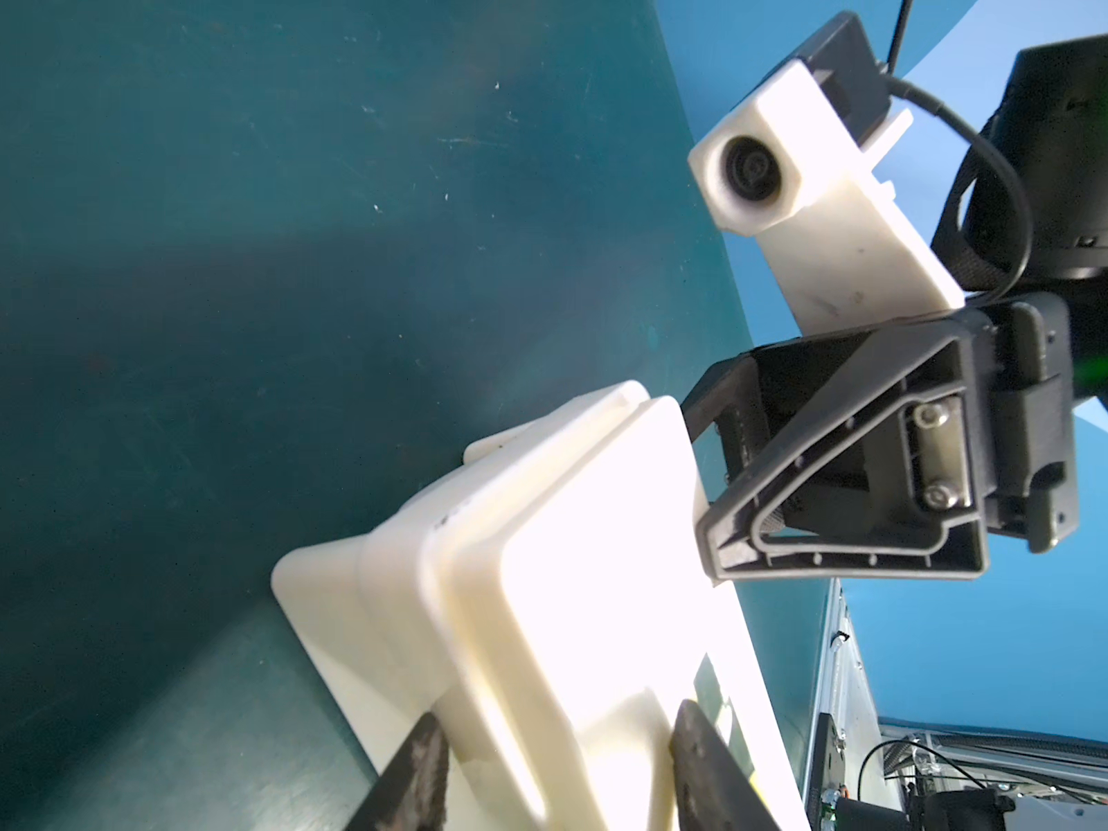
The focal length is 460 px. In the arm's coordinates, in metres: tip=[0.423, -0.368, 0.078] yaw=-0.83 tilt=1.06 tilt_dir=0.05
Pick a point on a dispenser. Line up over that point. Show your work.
Dispenser: at (582, 576)
Where the gripper would land: (557, 710)
Gap right in the picture: about -0.010 m (measured parallel to the ground, though from here the point appears right of the landing spot)
Gap up in the picture: about 0.024 m
Picture right, in the arm's axes = (cos(yaw), sin(yaw)) = (cos(-0.83), sin(-0.83)) = (0.675, -0.738)
Picture up, in the arm's axes = (-sin(yaw), cos(yaw)) = (0.738, 0.675)
Move = gap right * picture right + gap up * picture up = -0.010 * (0.675, -0.738) + 0.024 * (0.738, 0.675) = (0.011, 0.024) m
New position = tip + move = (0.423, -0.368) + (0.011, 0.024) = (0.434, -0.344) m
Length of the move = sqrt(0.011^2 + 0.024^2) = 0.026 m
Lined up to begin with (within 0.02 m)? 0.026 >= 0.02, so no
